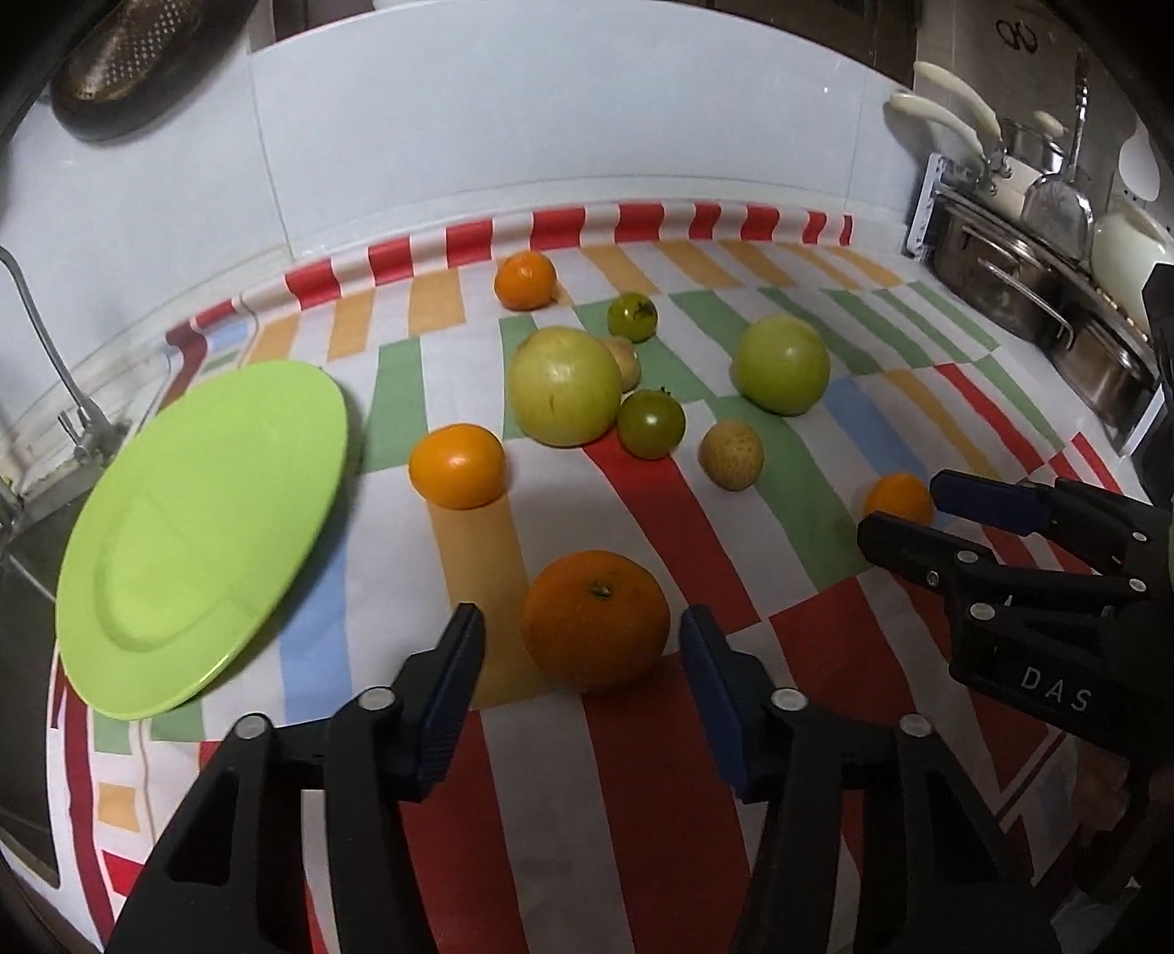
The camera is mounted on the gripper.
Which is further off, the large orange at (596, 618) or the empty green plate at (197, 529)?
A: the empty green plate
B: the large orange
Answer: A
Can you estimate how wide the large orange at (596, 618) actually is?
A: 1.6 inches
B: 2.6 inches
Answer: A
